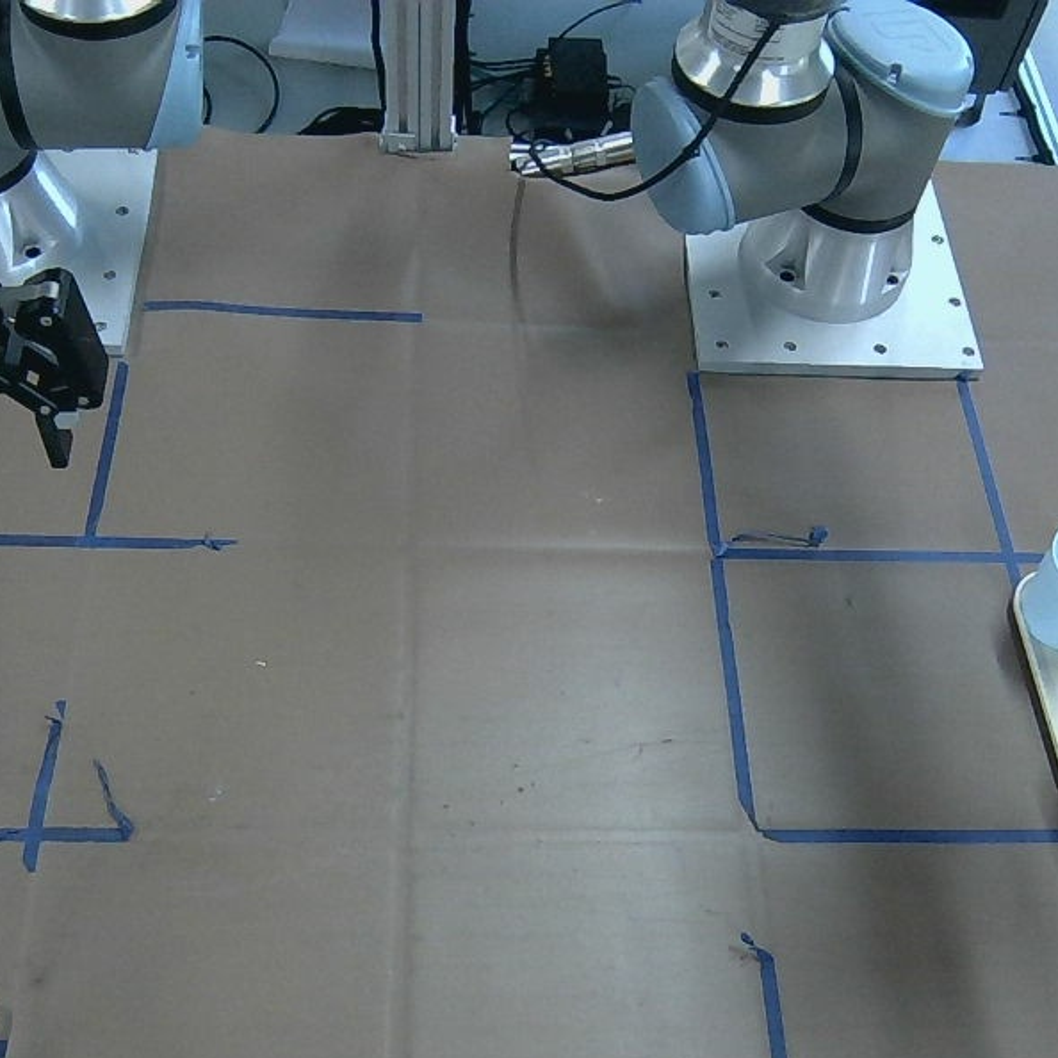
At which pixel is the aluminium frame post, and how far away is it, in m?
(419, 34), 1.087 m
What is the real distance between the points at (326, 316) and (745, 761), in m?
0.535
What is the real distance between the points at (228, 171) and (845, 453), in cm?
62.8
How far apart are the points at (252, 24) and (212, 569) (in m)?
1.800
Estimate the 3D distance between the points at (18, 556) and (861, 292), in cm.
73.6
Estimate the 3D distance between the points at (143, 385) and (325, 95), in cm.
147.1
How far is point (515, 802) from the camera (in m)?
0.869
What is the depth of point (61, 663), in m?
0.909
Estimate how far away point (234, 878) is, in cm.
83.3
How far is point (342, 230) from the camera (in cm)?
114.5
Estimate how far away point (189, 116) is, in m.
0.948
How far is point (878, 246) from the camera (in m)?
1.056
